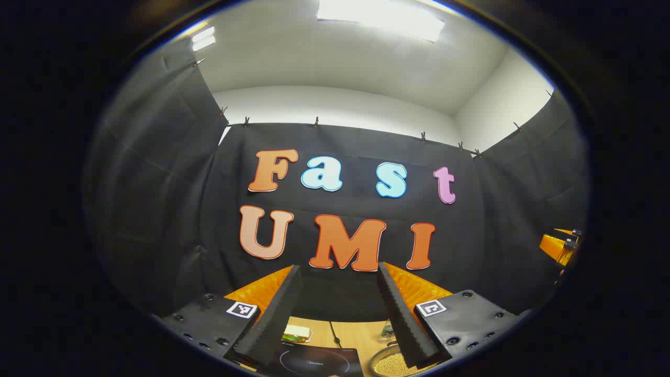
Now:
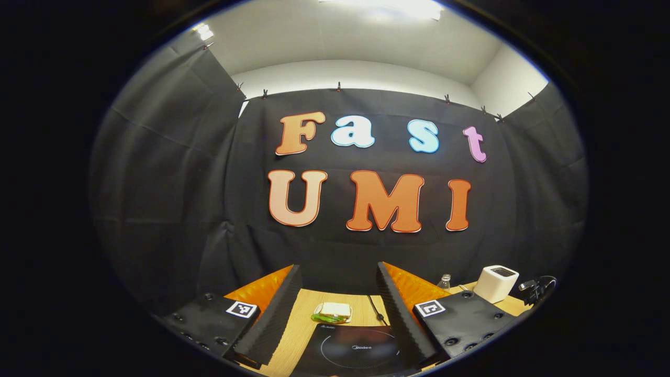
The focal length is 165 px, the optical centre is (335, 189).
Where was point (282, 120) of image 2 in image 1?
[258, 155]
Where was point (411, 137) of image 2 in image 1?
[379, 181]
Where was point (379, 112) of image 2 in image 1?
[350, 154]
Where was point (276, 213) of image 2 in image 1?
[245, 245]
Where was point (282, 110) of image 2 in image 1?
[259, 143]
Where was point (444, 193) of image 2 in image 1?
[406, 236]
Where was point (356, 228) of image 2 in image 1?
[318, 265]
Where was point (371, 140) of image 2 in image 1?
[339, 184]
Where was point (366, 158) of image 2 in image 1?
[332, 202]
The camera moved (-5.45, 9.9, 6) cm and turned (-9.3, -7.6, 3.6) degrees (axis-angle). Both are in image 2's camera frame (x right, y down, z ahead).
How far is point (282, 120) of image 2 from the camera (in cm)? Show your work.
In image 1: (258, 155)
Lens distortion: too large to triangulate
Depth ≈ 90.8 cm
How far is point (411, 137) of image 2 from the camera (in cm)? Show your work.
In image 1: (379, 181)
Lens distortion: too large to triangulate
Depth ≈ 75.9 cm
